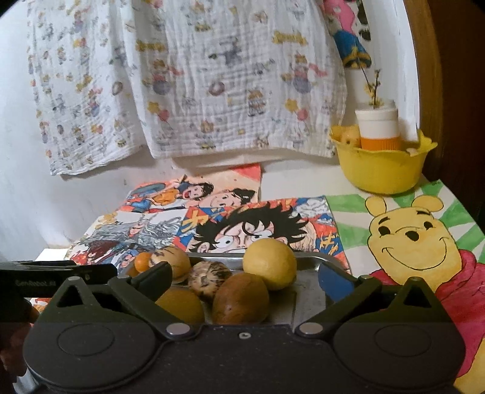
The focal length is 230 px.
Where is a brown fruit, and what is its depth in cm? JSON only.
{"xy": [241, 301], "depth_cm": 18.7}
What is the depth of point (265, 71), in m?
0.41
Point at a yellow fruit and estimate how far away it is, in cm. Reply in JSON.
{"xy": [268, 257], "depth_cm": 22.9}
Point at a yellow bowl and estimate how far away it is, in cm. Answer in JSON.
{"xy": [388, 173], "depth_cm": 31.8}
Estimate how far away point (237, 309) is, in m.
0.18
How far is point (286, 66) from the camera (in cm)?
39.2
